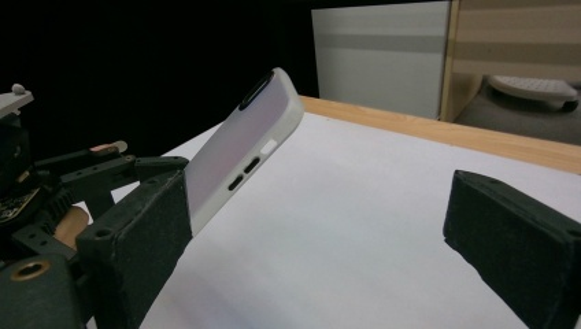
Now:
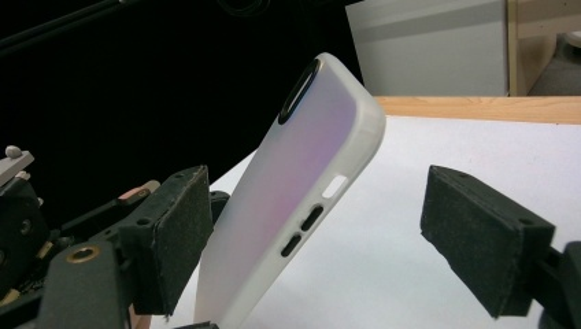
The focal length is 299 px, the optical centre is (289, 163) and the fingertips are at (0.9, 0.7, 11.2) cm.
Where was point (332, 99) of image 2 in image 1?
[275, 98]
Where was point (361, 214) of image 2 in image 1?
[292, 197]
